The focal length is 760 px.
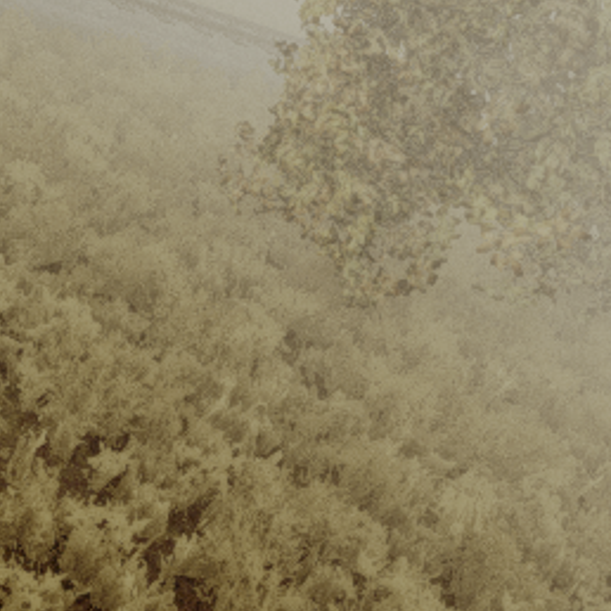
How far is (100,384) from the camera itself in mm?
5009

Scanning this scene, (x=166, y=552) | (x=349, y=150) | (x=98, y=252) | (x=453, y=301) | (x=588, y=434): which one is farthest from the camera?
(x=453, y=301)

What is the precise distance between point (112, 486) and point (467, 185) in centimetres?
506

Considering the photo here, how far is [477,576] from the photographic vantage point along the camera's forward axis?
5.71 metres

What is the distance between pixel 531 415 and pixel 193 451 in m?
4.63

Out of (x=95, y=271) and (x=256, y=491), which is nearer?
(x=256, y=491)

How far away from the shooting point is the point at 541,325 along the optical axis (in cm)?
1075

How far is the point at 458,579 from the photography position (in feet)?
18.8

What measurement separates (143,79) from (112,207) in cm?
407

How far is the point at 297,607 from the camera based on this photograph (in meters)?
4.45

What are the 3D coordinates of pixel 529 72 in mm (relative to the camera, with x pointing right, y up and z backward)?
(2243, 2459, -8257)

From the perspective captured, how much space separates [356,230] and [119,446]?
3.08m

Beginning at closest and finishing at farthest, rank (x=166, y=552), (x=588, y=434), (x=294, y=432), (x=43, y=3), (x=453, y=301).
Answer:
(x=166, y=552)
(x=294, y=432)
(x=588, y=434)
(x=453, y=301)
(x=43, y=3)

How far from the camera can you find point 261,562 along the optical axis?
414 centimetres

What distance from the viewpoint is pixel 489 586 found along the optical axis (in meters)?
5.58

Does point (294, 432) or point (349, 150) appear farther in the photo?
point (349, 150)

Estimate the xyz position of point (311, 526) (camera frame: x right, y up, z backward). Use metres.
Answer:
(-0.02, -1.43, -5.33)

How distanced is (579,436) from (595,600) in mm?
2429

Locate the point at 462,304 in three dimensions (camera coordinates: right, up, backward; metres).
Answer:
(1.88, 0.08, -10.27)

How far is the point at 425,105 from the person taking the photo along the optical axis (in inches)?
308

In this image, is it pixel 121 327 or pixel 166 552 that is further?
pixel 121 327

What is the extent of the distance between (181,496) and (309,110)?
157 inches

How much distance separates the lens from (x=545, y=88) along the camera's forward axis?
9.61m
